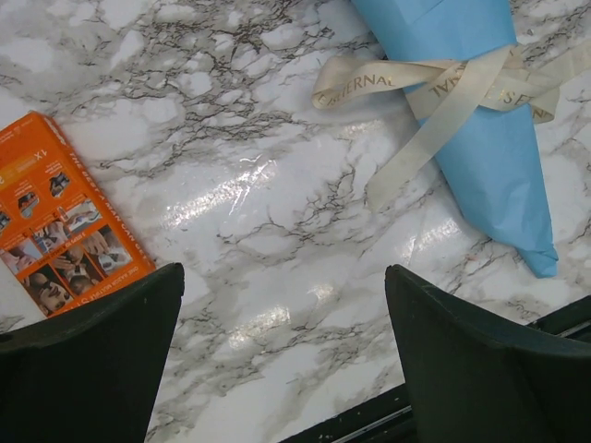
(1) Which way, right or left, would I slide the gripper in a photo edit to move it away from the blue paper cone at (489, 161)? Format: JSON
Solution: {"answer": "left"}
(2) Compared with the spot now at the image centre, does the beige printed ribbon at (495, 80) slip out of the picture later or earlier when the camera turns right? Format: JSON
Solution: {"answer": "later"}
